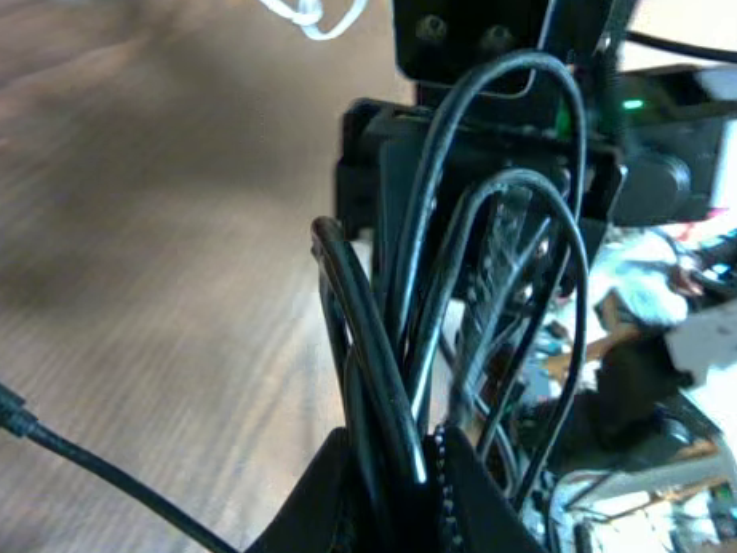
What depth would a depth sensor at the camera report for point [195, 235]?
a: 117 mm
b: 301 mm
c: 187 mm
b: 301 mm

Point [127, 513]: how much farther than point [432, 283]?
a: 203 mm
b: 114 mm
b: 114 mm

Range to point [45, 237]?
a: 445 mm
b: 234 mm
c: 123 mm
b: 234 mm

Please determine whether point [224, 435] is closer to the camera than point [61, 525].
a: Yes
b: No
b: No

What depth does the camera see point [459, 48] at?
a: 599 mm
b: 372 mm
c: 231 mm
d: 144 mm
d: 144 mm

